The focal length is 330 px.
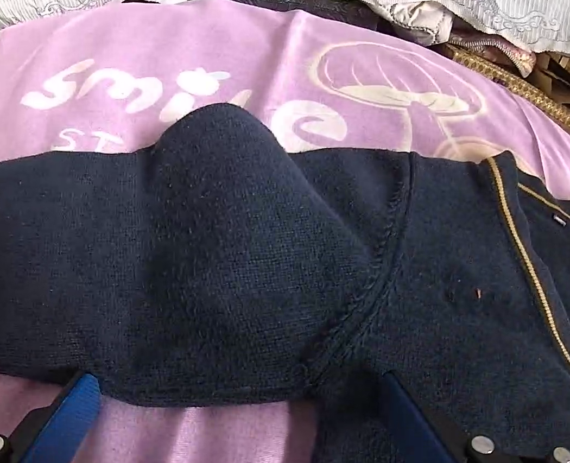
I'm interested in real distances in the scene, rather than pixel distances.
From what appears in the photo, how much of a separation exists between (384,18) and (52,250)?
507 mm

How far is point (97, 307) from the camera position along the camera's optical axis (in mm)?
104

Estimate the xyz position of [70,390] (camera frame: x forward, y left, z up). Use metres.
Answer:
(0.075, 0.062, -0.045)

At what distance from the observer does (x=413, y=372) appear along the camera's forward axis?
10.8cm

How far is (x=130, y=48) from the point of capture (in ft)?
0.782

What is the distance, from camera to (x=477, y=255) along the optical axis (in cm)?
15.5

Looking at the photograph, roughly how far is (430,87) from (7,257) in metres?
0.317

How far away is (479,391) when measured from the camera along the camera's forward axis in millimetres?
107

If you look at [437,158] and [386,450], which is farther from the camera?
[437,158]

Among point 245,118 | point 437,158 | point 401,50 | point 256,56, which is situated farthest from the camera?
point 401,50

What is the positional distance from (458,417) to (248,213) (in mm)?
112

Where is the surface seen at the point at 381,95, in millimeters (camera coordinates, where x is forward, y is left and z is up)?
(241, -78, 108)

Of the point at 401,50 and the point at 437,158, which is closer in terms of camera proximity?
the point at 437,158

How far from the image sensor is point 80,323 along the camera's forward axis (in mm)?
98

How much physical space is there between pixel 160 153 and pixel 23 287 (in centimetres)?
8.9

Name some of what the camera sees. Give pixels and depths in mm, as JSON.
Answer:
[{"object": "cardigan", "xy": [430, 272], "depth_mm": 141}]

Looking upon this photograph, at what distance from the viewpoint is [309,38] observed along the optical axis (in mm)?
287

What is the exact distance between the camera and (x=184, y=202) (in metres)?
0.130
